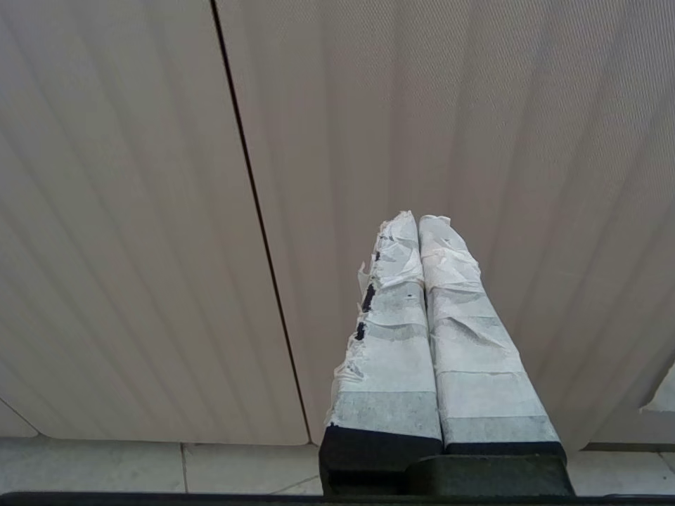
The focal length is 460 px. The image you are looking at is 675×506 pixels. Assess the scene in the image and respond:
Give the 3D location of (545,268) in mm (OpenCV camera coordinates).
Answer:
(188, 14, 396)

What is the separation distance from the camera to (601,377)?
0.505 metres

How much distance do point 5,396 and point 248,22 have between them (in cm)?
62.7

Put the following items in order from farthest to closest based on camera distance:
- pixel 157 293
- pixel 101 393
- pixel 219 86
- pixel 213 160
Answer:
pixel 101 393 > pixel 157 293 > pixel 213 160 > pixel 219 86

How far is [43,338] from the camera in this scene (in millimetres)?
544

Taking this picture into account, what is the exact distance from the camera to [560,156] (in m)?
0.323

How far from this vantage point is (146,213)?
0.400 m

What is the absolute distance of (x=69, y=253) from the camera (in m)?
0.443

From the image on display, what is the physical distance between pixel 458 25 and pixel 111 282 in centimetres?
38.7

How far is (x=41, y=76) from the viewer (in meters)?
0.329

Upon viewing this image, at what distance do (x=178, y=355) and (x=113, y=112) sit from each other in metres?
0.296

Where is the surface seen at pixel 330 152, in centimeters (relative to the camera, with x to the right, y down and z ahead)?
(-0.5, -7.4, 34.2)

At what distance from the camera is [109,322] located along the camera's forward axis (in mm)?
509

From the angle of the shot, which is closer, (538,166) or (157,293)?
(538,166)

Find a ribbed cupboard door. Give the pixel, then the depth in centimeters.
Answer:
(491,141), 32.2 centimeters

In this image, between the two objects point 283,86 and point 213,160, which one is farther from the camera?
point 213,160

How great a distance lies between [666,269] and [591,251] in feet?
0.253

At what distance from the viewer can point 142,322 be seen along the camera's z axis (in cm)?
50.3
